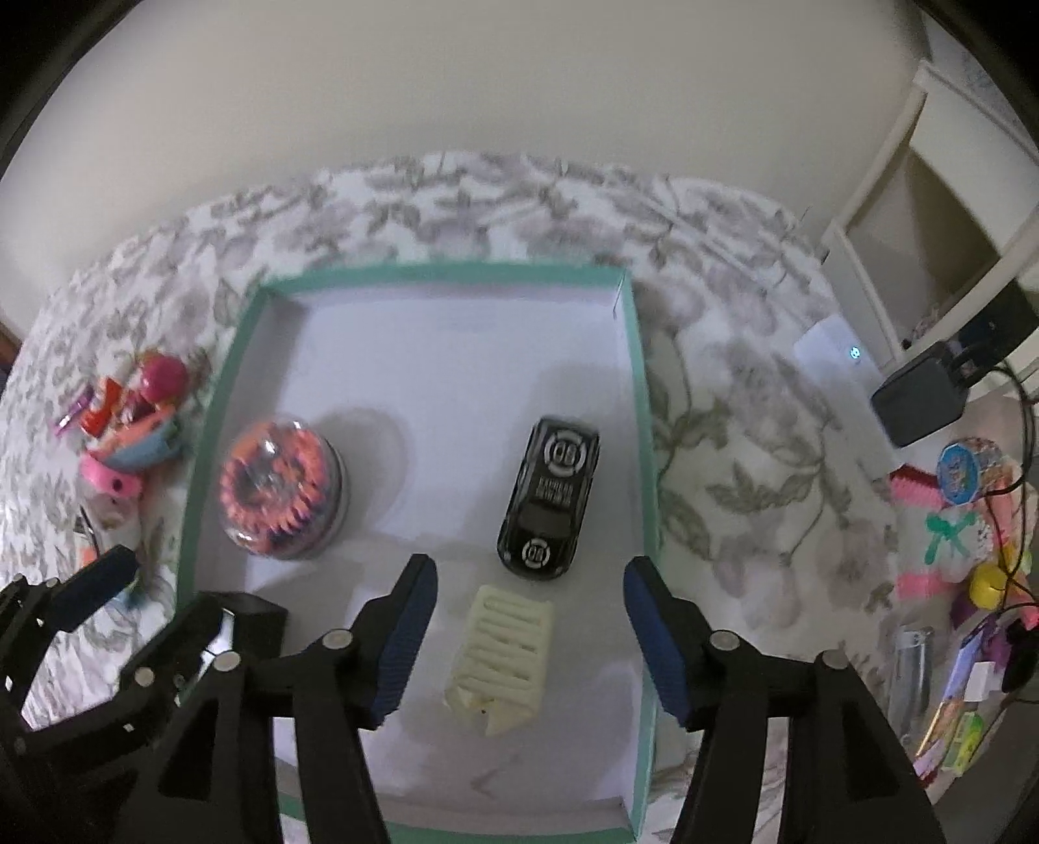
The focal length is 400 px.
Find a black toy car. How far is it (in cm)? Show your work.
Pixel: (550, 493)
Edges: (526, 576), (574, 422)
Apparent size = √((574 − 526)² + (576 − 422)²) = 161 px
True size ≈ 7.0 cm
Depth = focal length × true size ÷ apparent size = 400 × 7.0 ÷ 161 = 17.4 cm
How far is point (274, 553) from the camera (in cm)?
15.6
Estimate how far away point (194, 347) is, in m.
0.219
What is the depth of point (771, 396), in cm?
22.0
